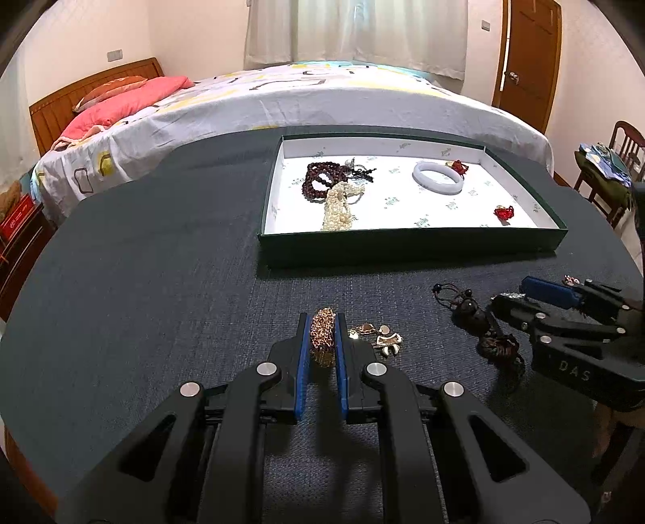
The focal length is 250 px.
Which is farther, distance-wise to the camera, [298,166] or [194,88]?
[194,88]

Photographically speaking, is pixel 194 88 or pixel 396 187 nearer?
pixel 396 187

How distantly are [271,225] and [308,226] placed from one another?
0.035 m

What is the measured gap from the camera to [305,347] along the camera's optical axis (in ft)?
0.295

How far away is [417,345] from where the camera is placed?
5.75 inches

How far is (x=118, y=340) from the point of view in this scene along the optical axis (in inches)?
5.56

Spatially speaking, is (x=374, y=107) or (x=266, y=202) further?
(x=374, y=107)

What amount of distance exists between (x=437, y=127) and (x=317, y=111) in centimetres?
28.2

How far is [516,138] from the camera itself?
46.2cm

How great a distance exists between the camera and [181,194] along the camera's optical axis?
10.93 inches

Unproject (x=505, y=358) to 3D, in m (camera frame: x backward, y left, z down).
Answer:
(-0.126, -0.124, 0.067)

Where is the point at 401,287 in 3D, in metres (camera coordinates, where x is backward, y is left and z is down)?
(-0.178, -0.058, 0.020)

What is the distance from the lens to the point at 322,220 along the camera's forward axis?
22.9cm

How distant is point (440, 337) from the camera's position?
149mm

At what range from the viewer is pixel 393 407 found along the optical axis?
57 millimetres

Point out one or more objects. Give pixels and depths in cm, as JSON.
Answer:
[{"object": "dark table", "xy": [141, 262], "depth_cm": 19.8}, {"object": "bed", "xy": [323, 101], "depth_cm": 47.1}, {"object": "green tray", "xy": [407, 248], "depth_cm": 18.1}]

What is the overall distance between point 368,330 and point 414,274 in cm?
6.3

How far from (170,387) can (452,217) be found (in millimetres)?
291
